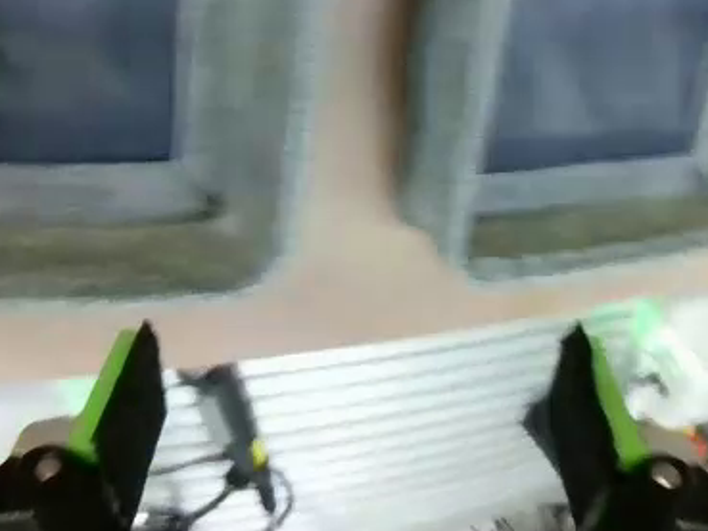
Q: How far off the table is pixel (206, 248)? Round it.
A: roughly 5 centimetres
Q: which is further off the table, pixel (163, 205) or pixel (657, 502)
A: pixel (657, 502)
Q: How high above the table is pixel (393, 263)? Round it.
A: roughly 0 centimetres
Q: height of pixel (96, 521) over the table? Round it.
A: roughly 27 centimetres
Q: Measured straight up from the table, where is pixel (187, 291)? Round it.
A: roughly 9 centimetres
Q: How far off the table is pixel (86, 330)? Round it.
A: roughly 0 centimetres
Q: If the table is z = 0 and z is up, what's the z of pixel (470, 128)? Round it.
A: roughly 8 centimetres
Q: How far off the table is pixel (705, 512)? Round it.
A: roughly 30 centimetres
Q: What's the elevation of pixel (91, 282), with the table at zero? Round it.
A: roughly 7 centimetres
